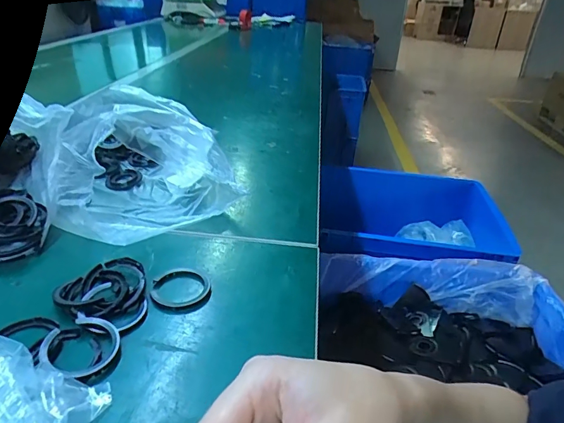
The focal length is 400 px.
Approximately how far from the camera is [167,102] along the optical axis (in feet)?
1.66

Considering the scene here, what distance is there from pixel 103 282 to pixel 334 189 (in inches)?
38.72

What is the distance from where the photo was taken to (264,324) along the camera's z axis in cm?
32.5

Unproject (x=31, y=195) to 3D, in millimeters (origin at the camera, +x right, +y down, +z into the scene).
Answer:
(-273, -18, 442)

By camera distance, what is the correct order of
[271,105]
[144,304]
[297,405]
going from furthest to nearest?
[271,105], [144,304], [297,405]

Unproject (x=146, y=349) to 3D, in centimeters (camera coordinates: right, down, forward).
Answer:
(-9.9, 10.0, 29.5)

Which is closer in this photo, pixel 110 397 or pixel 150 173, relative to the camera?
pixel 110 397

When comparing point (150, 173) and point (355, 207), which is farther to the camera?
point (355, 207)

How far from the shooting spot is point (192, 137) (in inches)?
18.90

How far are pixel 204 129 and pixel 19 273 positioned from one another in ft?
0.78

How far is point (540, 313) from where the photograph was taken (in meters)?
0.82

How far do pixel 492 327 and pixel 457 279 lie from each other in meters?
0.11

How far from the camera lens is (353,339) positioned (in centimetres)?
76.2

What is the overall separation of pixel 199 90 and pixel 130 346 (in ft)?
2.71

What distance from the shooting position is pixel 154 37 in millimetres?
2508

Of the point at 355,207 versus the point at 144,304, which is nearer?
the point at 144,304

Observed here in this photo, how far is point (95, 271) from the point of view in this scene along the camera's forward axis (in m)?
0.34

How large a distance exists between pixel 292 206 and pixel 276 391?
1.003 ft

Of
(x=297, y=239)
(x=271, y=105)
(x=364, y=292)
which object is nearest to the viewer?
(x=297, y=239)

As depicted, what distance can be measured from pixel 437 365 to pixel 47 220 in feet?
2.12

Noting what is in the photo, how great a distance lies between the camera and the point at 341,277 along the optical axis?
902 millimetres

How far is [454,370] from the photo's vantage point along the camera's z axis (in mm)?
704

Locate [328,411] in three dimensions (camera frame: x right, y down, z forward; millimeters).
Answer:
(21, 90, 183)
